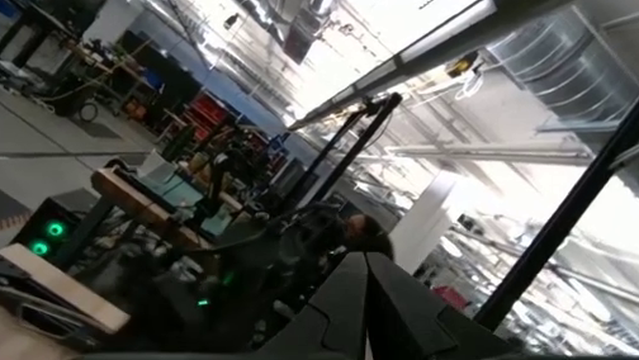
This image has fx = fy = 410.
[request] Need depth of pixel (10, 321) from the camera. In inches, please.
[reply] Around 23.6 in.
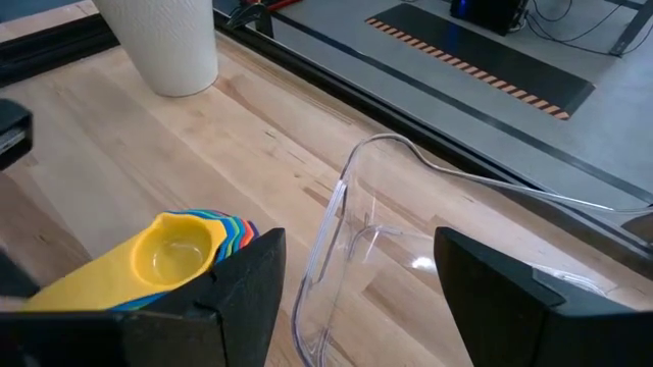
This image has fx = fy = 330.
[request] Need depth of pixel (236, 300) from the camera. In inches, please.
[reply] Around 2.5 in.
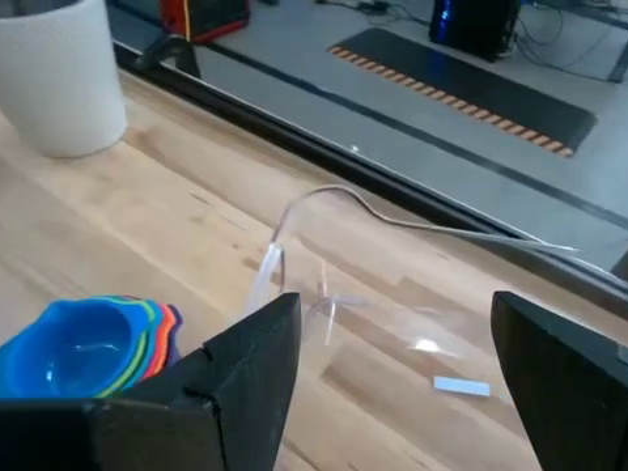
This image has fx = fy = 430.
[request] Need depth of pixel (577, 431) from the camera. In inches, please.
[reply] Around 2.6 in.
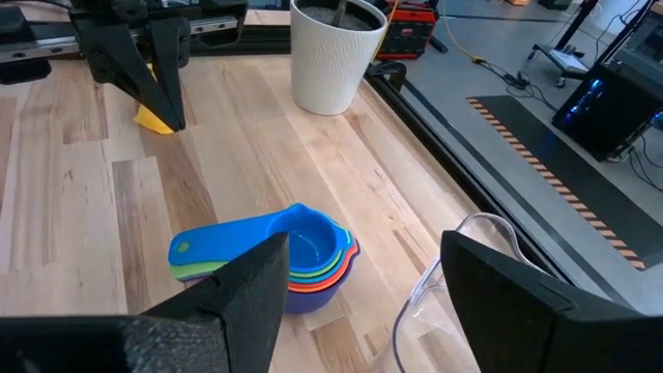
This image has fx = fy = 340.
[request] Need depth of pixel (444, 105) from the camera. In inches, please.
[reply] Around 94.4 in.
